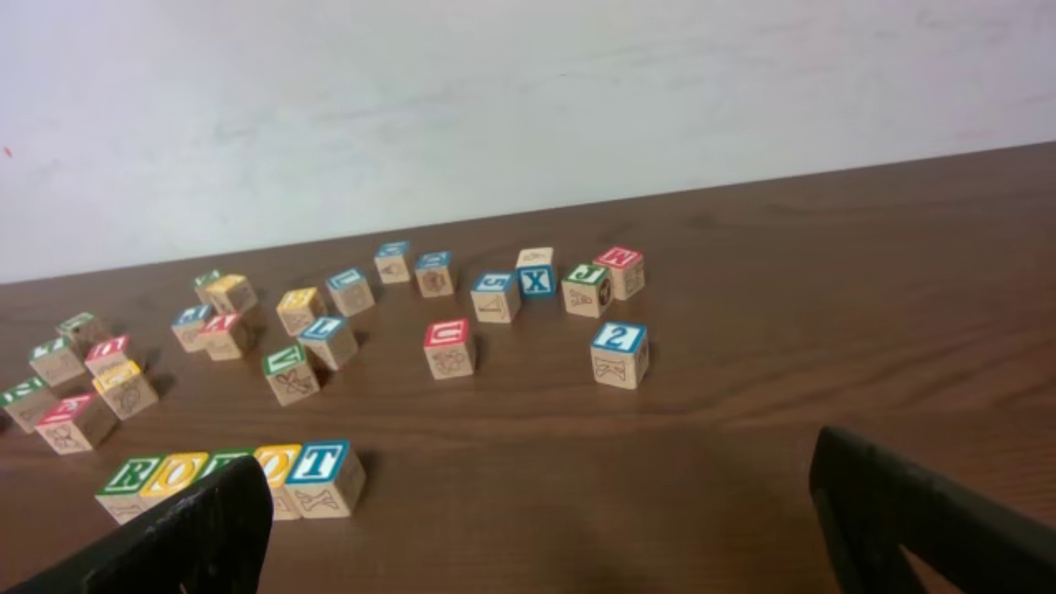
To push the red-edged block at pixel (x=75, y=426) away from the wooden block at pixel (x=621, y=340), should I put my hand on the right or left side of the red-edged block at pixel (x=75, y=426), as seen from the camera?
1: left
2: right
2
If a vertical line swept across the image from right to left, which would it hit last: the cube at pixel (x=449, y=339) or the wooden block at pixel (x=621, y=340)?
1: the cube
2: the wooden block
1
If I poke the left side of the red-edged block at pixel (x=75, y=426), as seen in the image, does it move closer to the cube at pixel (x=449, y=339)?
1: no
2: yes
2
